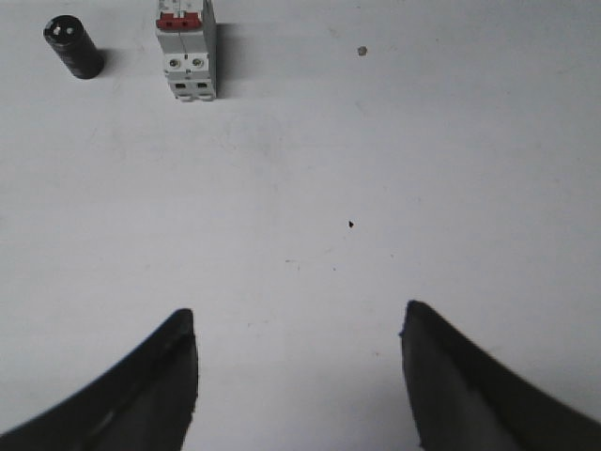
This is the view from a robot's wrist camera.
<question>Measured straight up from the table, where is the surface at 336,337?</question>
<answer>0.000 meters</answer>
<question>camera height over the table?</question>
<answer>0.352 meters</answer>
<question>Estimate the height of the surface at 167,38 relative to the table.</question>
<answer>0.062 meters</answer>
